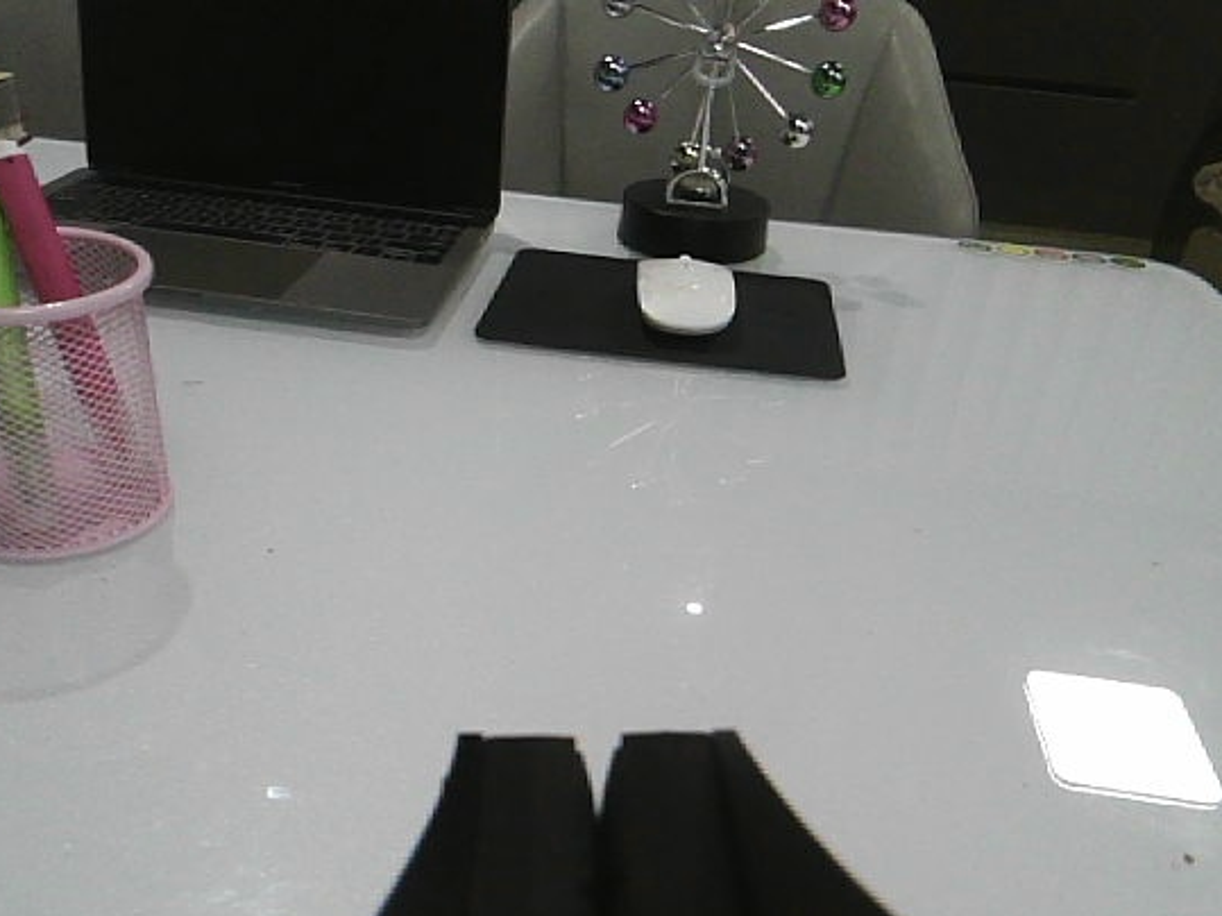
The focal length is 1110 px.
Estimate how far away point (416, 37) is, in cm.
74.9
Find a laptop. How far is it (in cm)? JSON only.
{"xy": [298, 153], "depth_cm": 78.6}
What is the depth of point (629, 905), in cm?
9.0
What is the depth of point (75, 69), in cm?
114.3
